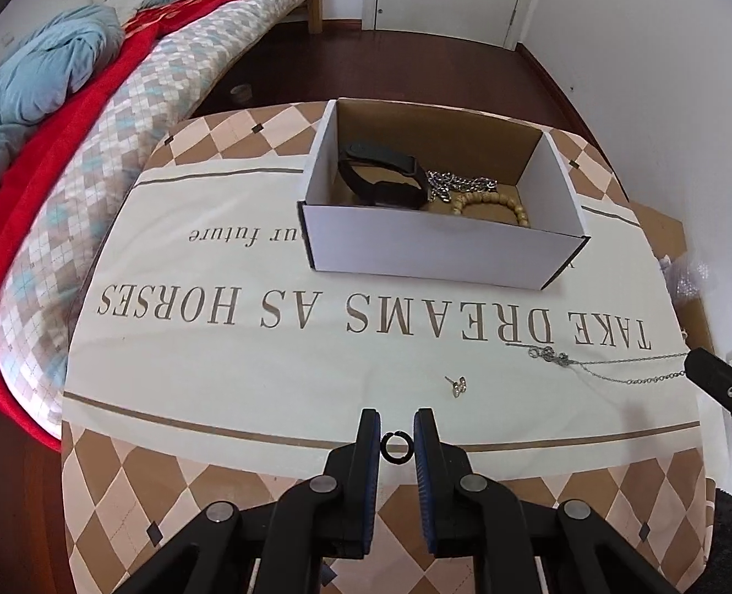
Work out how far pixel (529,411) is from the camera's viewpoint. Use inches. 7.8 inches
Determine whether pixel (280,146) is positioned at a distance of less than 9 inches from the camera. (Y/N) N
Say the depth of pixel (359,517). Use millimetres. 69 millimetres
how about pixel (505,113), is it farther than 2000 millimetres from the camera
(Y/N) N
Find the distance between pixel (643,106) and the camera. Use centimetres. 68.9 centimetres
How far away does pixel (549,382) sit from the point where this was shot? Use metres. 0.207 metres
